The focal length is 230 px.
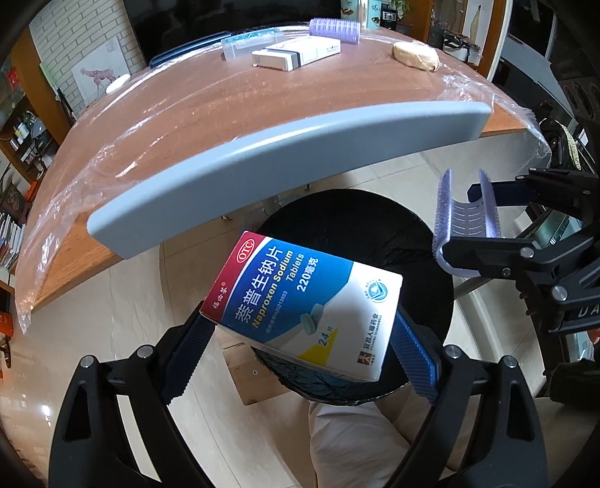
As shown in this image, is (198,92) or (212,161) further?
(198,92)

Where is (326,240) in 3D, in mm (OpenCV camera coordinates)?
(37, -7, 303)

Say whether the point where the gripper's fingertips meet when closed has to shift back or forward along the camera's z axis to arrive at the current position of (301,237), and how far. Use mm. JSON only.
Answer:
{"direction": "forward", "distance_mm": 163}

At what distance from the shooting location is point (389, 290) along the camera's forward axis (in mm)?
86

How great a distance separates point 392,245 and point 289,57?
0.257 meters

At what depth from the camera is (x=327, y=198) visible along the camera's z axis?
26.8 centimetres

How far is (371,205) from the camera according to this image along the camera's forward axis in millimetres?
267

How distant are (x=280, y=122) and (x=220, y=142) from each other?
40 mm

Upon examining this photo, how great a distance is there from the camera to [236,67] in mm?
193

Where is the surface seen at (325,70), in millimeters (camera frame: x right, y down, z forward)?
(26, -164, 171)

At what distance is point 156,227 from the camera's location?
0.106 meters

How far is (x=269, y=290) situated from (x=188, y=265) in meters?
1.011

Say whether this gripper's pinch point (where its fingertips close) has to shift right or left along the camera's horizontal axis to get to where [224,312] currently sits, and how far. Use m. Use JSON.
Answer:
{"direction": "left", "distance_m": 0.029}

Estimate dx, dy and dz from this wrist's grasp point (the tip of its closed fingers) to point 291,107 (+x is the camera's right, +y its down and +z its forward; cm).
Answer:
(-0.4, -13.1, 0.9)

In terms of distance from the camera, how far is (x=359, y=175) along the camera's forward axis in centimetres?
114.1

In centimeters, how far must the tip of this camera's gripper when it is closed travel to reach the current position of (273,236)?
14.4

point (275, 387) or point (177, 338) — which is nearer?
point (177, 338)

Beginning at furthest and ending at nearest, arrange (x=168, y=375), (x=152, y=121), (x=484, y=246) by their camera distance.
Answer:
(x=152, y=121), (x=484, y=246), (x=168, y=375)

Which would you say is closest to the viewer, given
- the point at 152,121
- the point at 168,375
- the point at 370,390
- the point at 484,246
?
the point at 168,375

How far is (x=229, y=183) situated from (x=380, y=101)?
0.130m

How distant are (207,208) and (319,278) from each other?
67 millimetres

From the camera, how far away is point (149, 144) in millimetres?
137

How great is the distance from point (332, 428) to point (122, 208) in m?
0.455

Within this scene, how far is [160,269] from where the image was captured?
962 mm

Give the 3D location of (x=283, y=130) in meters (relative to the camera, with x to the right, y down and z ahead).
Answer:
(-0.007, -0.053, 0.097)

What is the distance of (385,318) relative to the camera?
80 millimetres
